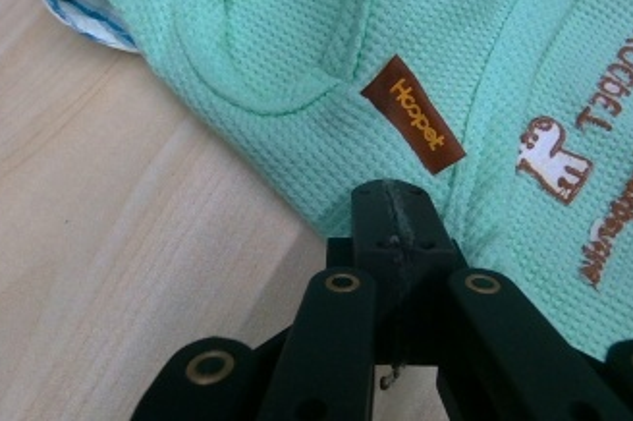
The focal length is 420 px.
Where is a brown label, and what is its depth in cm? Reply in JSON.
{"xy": [396, 93], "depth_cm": 11.0}
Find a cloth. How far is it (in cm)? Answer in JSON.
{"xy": [579, 58], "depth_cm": 13.1}
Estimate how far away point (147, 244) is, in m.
0.11
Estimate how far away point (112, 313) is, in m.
0.11
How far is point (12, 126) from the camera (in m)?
0.12
